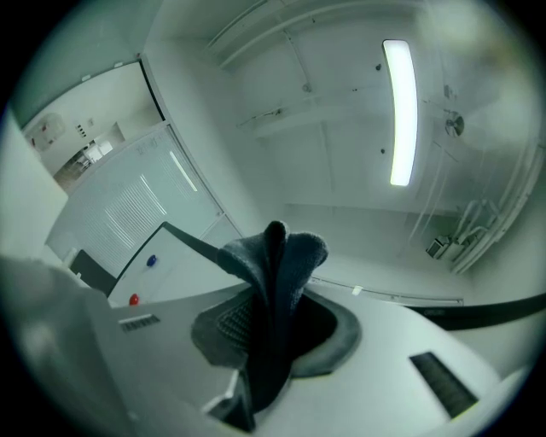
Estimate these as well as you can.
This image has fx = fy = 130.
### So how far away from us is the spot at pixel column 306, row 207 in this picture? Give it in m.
2.77

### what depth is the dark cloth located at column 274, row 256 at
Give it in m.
0.09

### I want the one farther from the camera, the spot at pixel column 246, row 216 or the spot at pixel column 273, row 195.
spot at pixel column 273, row 195

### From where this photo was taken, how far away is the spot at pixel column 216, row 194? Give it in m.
1.54

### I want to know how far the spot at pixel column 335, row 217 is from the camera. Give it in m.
2.35

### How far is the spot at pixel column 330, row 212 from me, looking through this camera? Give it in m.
2.45

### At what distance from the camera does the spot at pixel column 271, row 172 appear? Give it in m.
2.42

